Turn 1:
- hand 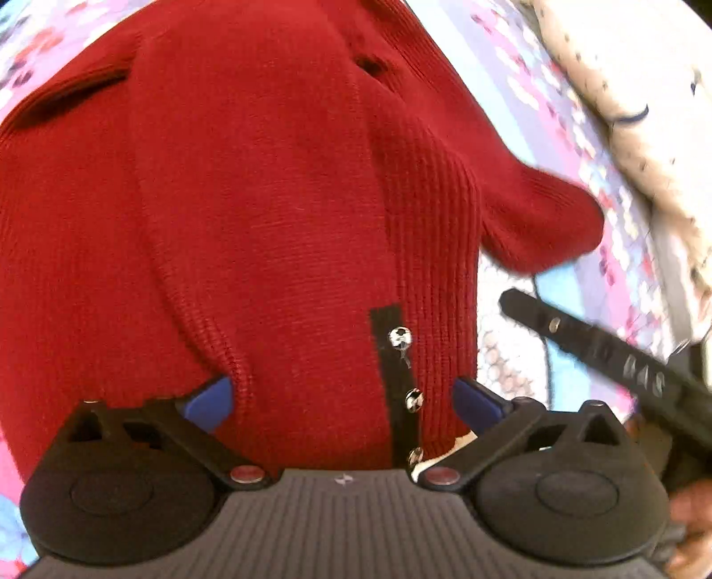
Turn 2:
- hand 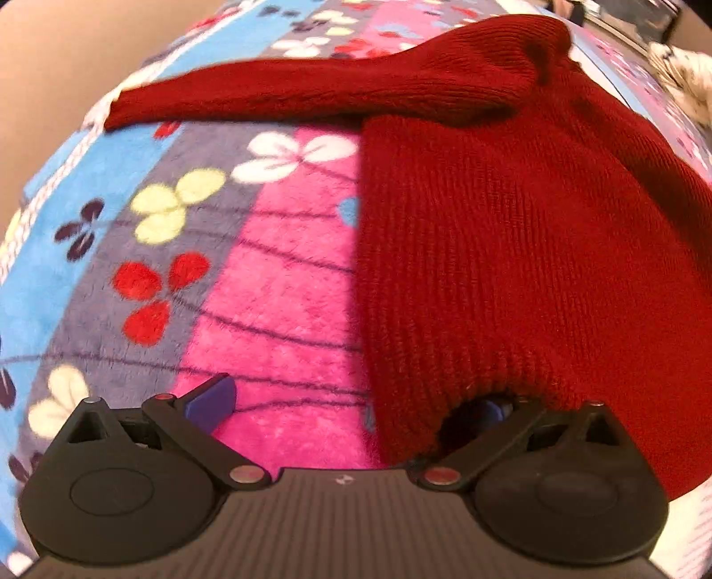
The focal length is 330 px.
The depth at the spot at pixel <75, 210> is 184 mm.
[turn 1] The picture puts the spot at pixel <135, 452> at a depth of 58 mm.
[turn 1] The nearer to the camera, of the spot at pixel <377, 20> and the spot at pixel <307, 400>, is the spot at pixel <307, 400>.
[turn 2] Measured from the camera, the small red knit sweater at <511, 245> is 170 mm away.
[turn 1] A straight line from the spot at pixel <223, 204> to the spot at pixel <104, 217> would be 80 mm long.
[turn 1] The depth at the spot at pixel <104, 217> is 150 mm.
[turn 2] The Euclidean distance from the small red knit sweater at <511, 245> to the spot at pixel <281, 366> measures 140 mm.
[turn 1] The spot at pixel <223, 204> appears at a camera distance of 150 mm.
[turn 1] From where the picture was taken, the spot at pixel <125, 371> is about 142 mm away.
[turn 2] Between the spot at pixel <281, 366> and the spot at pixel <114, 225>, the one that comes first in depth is the spot at pixel <281, 366>.
